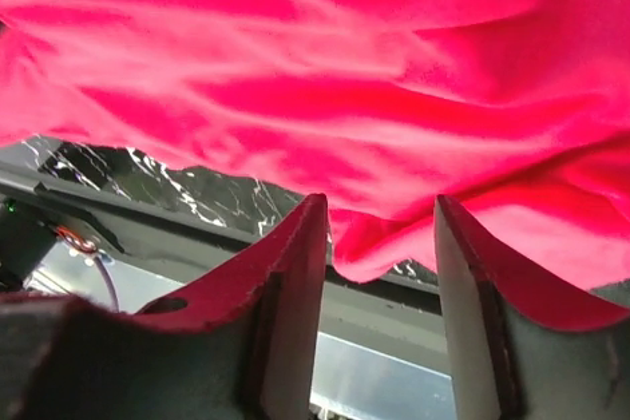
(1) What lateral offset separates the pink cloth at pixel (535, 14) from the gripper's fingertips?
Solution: My estimate is 4.2 cm to the right.
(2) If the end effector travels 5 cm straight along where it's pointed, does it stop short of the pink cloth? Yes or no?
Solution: No.
